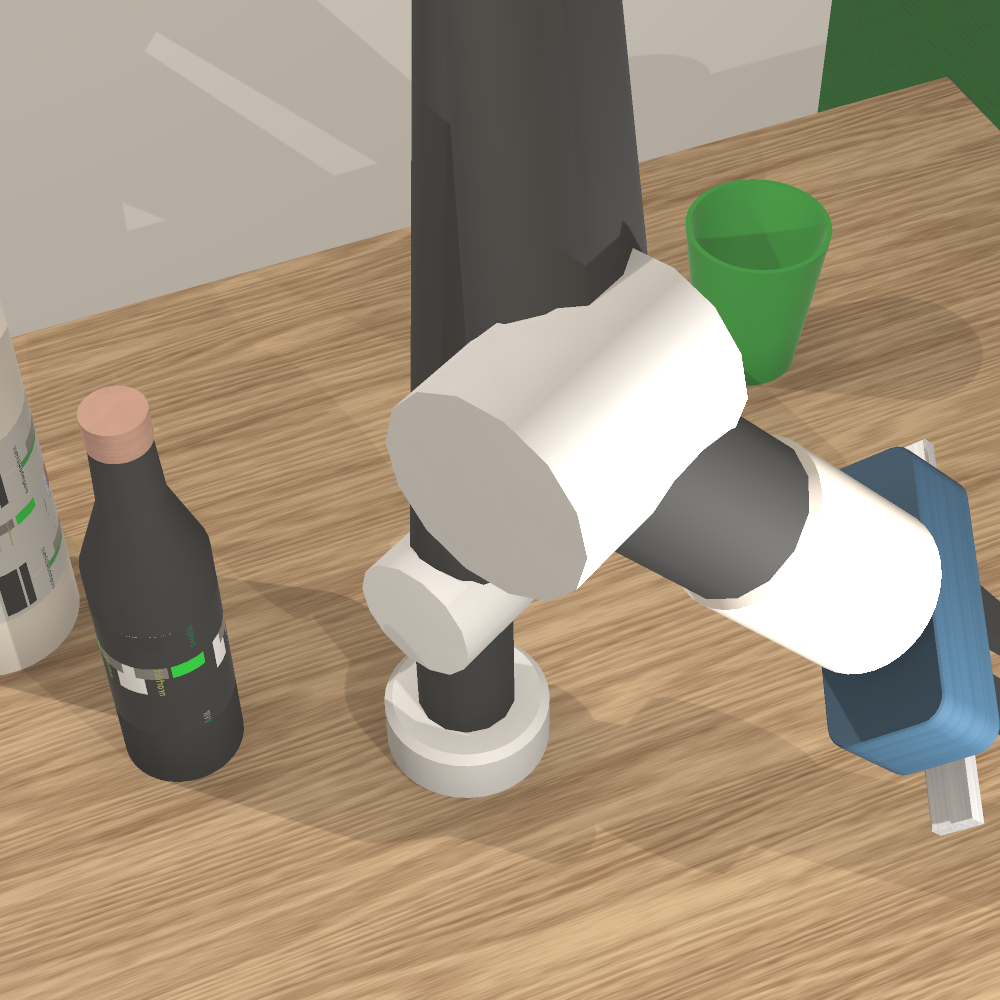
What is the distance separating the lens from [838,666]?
1.857 feet

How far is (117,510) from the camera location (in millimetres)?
856

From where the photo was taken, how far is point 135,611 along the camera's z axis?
88.4cm

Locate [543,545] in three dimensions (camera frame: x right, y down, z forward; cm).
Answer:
(1.0, 1.1, 47.2)

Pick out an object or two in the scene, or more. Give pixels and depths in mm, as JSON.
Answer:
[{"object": "bottle", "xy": [154, 600], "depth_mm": 880}]

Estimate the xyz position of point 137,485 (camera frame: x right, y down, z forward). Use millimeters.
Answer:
(-155, -6, 847)

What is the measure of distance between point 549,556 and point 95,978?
0.52m

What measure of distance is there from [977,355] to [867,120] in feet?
0.77

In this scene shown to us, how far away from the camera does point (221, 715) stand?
963 millimetres

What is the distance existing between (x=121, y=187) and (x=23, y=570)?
1.515 ft

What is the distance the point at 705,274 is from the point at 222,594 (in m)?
0.32

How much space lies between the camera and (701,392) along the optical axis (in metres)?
0.48

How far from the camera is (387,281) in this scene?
1233mm

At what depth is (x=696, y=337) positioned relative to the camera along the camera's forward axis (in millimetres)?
481

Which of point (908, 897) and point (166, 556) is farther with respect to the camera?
point (908, 897)

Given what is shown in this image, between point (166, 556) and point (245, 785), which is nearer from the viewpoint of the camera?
point (166, 556)

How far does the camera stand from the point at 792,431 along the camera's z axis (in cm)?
114.0
